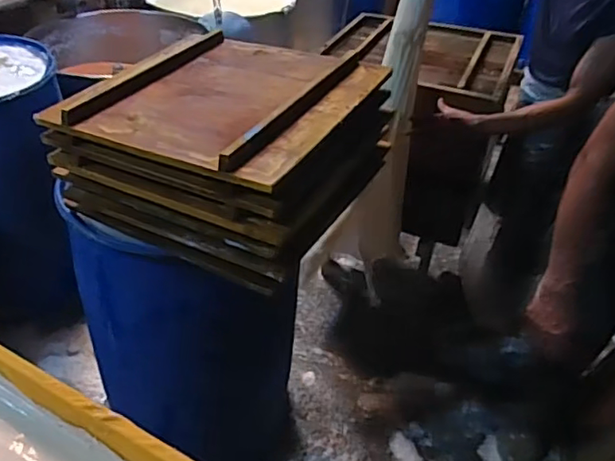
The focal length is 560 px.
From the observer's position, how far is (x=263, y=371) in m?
1.61

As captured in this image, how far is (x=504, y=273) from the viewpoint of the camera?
1939 mm

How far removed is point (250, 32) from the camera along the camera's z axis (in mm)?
2524

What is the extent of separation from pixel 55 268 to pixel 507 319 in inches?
63.79

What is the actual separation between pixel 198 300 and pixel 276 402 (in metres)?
0.55

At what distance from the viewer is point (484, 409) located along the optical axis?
194.9cm

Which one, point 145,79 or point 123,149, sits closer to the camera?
point 123,149

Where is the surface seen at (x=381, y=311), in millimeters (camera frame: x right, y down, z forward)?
(291, 331, 2372)

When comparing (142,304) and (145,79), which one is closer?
(145,79)

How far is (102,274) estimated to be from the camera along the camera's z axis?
1180 mm

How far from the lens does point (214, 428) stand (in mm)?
1582

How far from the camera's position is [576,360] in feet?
5.79

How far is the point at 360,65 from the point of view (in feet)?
3.92

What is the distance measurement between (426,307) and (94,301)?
1.51 m

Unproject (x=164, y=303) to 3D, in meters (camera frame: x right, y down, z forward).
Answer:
(-0.331, 0.167, 1.267)

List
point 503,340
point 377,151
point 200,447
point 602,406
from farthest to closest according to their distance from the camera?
1. point 503,340
2. point 602,406
3. point 200,447
4. point 377,151

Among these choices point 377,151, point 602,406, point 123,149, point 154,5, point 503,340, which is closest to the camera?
point 123,149

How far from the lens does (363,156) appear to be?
118.9 centimetres

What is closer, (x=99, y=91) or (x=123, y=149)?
(x=123, y=149)

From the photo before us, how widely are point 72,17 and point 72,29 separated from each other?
0.05 metres

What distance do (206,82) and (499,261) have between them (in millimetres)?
1235

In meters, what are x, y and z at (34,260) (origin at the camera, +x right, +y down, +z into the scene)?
(-1.032, 0.114, 2.018)

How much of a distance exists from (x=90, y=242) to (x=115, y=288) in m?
0.15
